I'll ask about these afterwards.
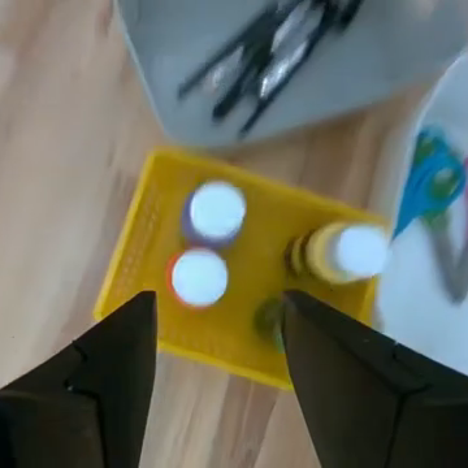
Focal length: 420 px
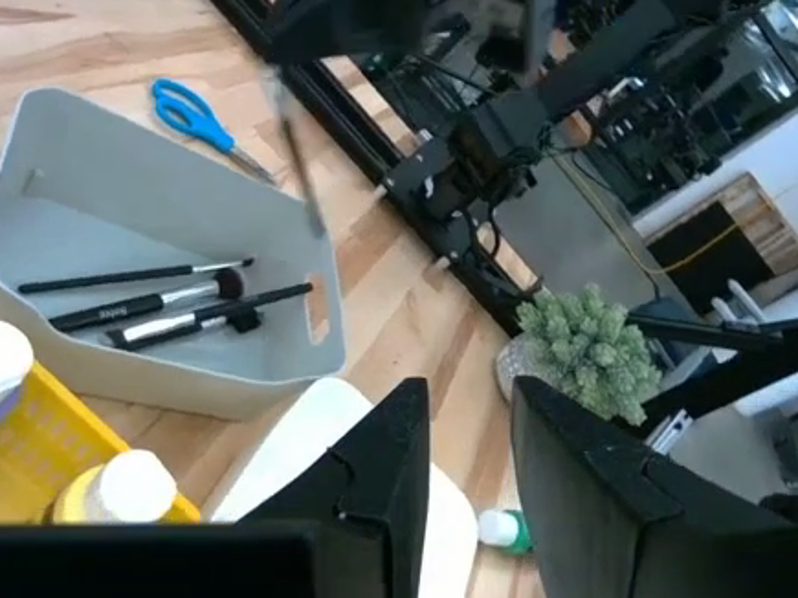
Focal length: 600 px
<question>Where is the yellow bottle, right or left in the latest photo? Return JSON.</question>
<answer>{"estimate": "left"}</answer>
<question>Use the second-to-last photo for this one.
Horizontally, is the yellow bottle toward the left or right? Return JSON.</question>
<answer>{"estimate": "right"}</answer>
